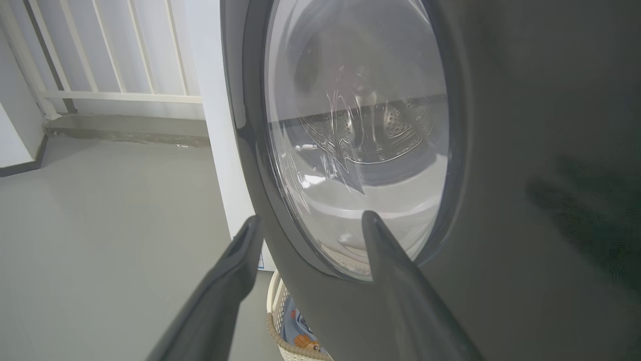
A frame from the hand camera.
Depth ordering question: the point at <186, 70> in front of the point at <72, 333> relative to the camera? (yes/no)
No

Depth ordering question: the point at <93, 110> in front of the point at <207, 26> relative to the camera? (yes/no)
No

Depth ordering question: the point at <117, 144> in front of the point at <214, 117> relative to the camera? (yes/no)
No

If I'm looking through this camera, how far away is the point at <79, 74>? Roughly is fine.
105 cm

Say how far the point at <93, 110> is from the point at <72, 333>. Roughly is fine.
113 cm

